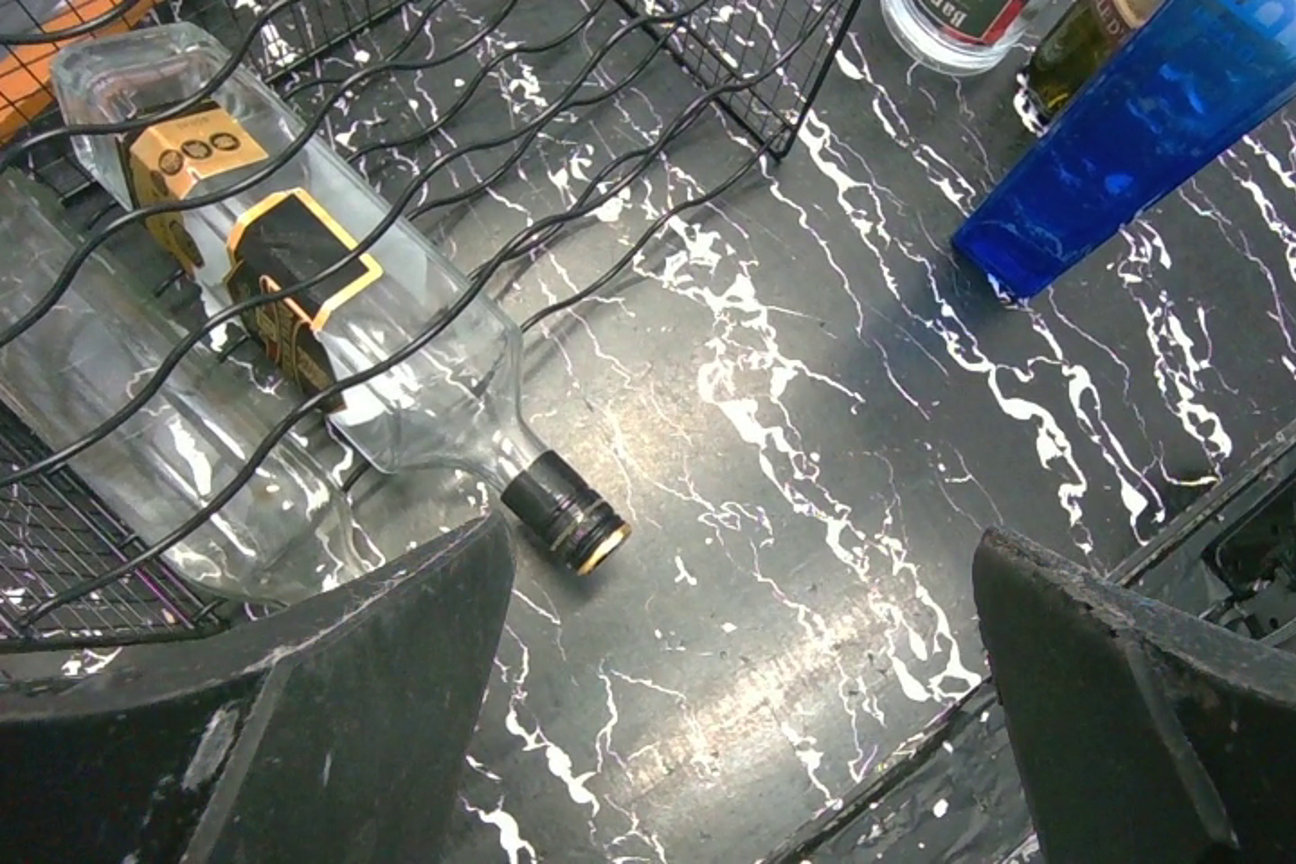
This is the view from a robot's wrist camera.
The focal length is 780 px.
**Which direction, right or left, would the green wine bottle at <1089, 40> need to go to end up on the other side of the black cap at <564, 512> as seen by the camera?**
Left.

**A mislabeled point sits on the black cap at <564, 512> although it was supposed to mark the green wine bottle at <1089, 40>. Is the mistake an offset to the left or right?**
Left.

**To slide the rack at <341, 53> toward the centre of the photo, which side of it should I push, right or left?**
Left.

**What sign is the rack at <341, 53>'s horizontal offset from centre if leftward counts as positive, positive or negative?**
Positive.

